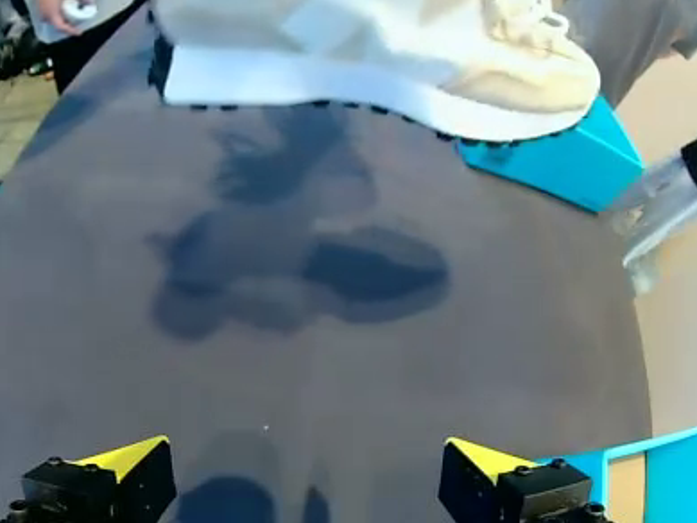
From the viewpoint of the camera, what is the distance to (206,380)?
0.995ft

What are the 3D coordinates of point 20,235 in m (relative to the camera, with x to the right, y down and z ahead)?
(-0.375, -0.045, 0.315)

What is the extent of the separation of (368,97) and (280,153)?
0.287 m

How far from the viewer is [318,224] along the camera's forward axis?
413 mm

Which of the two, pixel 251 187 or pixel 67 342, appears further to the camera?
pixel 251 187

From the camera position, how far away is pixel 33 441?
0.225 m

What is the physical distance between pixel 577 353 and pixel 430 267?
24.0 cm

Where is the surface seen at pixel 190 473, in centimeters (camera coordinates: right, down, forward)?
(-13.0, 17.7, 25.9)

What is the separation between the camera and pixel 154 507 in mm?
75

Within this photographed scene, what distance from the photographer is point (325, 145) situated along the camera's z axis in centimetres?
47.8

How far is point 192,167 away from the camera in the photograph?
1.357ft

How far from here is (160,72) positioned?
17.3 centimetres

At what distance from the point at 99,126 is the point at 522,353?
0.620 metres

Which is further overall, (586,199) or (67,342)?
(586,199)

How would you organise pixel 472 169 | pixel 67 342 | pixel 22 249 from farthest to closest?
pixel 472 169, pixel 22 249, pixel 67 342

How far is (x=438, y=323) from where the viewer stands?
39.0 centimetres

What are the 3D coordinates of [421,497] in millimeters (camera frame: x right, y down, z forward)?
(74, 215, 297)

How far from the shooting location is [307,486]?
280 mm

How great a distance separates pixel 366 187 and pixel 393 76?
0.282 metres

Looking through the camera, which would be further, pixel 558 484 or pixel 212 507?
pixel 212 507

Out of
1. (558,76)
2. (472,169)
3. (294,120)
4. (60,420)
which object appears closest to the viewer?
(558,76)

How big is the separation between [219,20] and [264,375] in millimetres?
279

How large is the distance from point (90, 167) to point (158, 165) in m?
0.094
